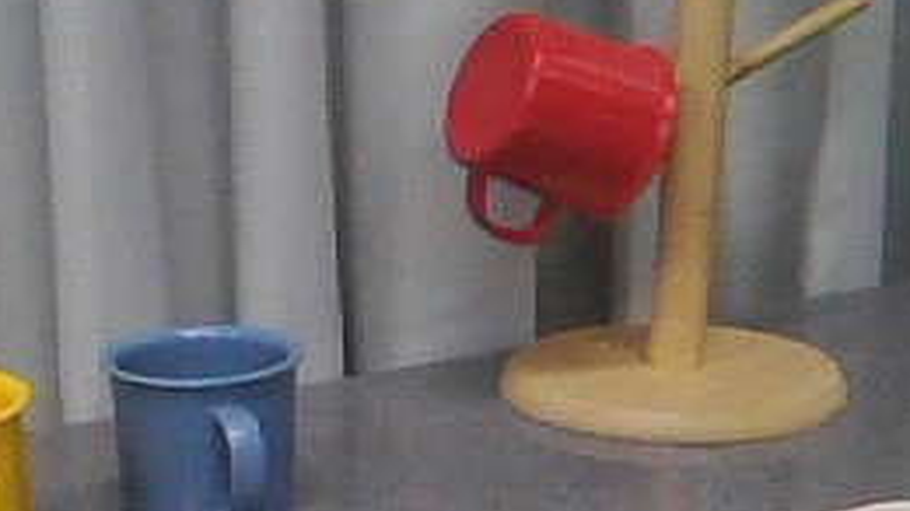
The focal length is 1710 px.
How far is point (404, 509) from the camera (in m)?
0.68
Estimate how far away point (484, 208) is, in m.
0.73
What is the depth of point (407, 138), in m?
0.83
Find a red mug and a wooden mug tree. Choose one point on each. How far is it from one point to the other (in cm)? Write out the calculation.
Red mug: at (551, 113), depth ≈ 68.9 cm
Wooden mug tree: at (701, 78), depth ≈ 73.5 cm
Gap across the image ≈ 7.7 cm
Depth gap = 73.5 - 68.9 = 4.6 cm
Total distance = √(gap across the image² + depth gap²) = √(7.7² + 4.6²) = 9.0 cm
